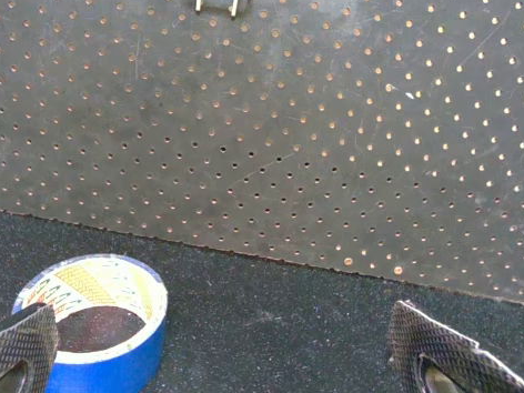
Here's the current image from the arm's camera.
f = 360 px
Check whether the tape roll located at [94, 316] lies right of the TCP. Answer yes or no.
no
Compute the depth of the tape roll located at [94, 316] in camera coordinates. Use a full sentence.
Measured from the camera, the tape roll located at [94, 316] is 26.6 cm away.
What's the image-vertical offset of the tape roll located at [94, 316] from the gripper's line in the wrist camera? Use a full sentence.
In the end effector frame, the vertical misalignment between the approach axis and the tape roll located at [94, 316] is 12.9 cm down.
